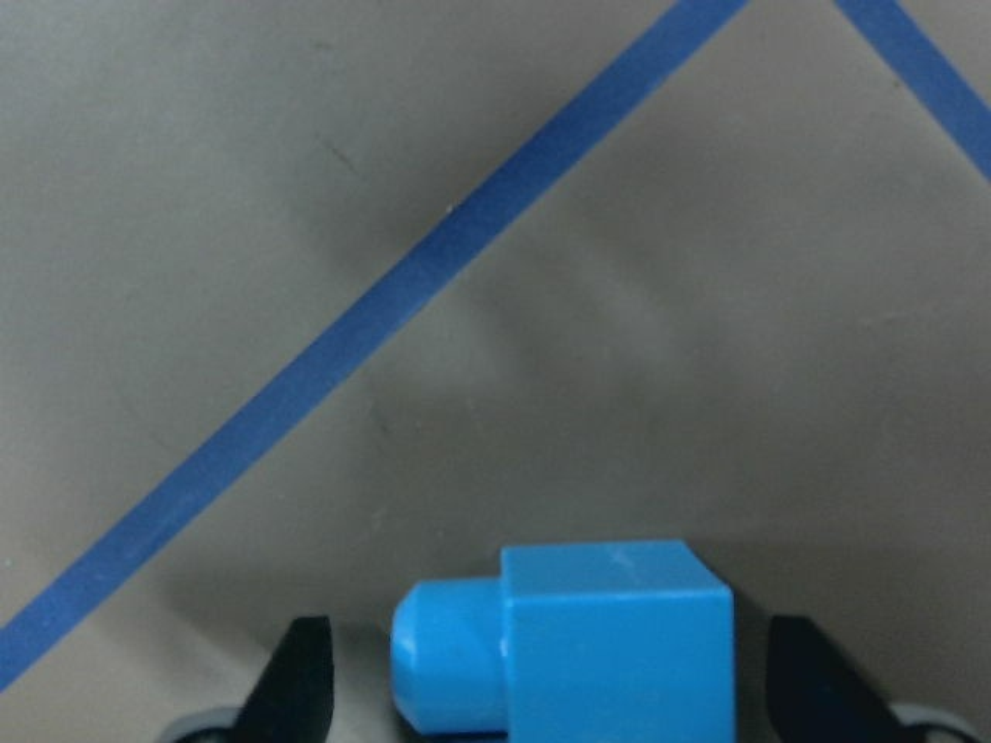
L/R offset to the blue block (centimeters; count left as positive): -0.4
